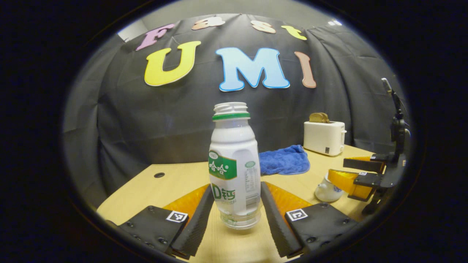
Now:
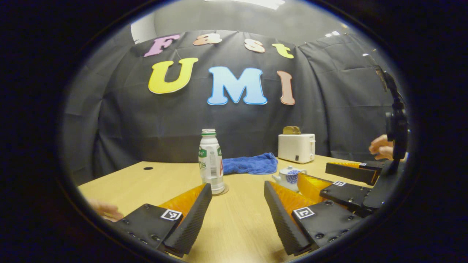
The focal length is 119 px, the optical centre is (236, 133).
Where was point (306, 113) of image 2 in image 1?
[328, 98]
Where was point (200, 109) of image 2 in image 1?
[210, 97]
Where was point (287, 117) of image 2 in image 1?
[309, 102]
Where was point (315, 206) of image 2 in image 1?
on the gripper
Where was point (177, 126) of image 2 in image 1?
[184, 120]
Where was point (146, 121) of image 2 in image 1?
[147, 118]
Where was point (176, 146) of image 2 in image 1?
[186, 144]
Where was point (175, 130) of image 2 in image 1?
[182, 125]
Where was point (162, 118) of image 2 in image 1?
[166, 113]
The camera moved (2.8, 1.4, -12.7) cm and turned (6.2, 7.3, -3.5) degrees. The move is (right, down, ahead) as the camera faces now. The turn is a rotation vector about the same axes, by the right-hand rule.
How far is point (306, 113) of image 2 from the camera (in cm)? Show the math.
In image 1: (328, 98)
Lens distortion: too large to triangulate
Depth ≈ 84.0 cm
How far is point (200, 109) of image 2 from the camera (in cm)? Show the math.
In image 1: (210, 97)
Lens distortion: too large to triangulate
Depth ≈ 67.5 cm
